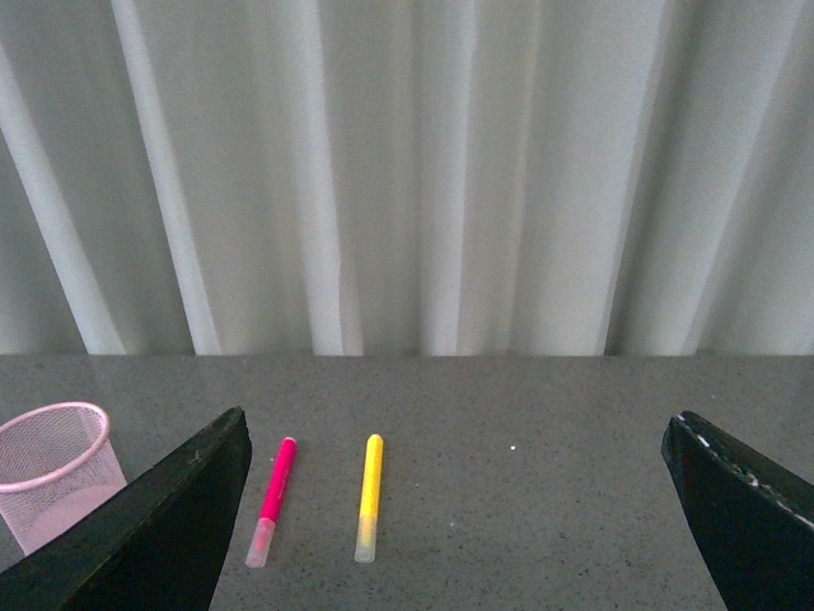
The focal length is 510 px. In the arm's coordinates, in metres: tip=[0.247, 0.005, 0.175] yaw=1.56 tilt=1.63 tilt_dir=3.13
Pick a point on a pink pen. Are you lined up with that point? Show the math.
Pink pen: at (270, 514)
Spot straight below the gripper: below the image
Error right in the image ≈ -0.130 m
Error up in the image ≈ 0.221 m
Image right, in the arm's axes = (cos(yaw), sin(yaw)) = (cos(1.56), sin(1.56)) = (0.011, 1.000)
Image up, in the arm's axes = (-sin(yaw), cos(yaw)) = (-1.000, 0.011)
Move = error right * image right + error up * image up = -0.130 * (0.011, 1.000) + 0.221 * (-1.000, 0.011) = (-0.222, -0.128) m
New position = tip + move = (0.247, 0.005) + (-0.222, -0.128) = (0.025, -0.123) m
Distance to move = sqrt((-0.222)^2 + (-0.128)^2) = 0.256 m
Lined up (within 0.02 m)? 0.256 >= 0.02, so no
